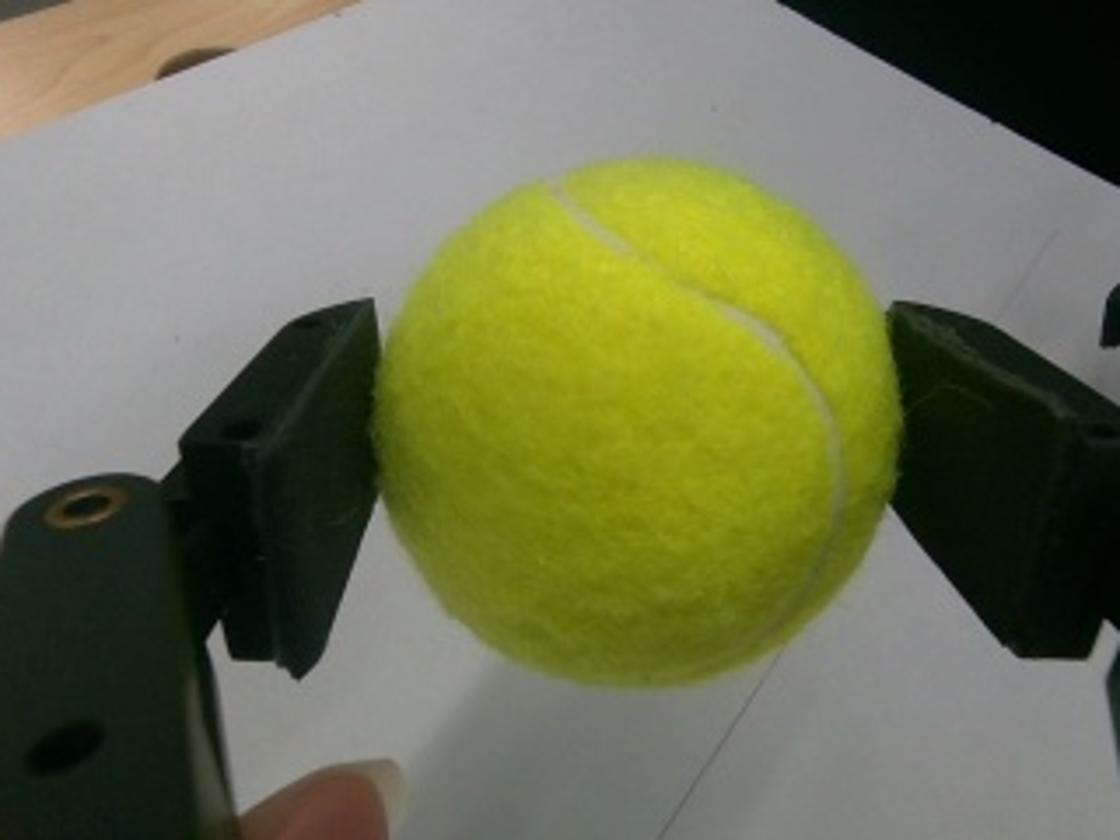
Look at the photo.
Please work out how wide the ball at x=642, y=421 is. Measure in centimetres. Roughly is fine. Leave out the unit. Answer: 7
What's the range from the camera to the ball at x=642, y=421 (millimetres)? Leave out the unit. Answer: 82
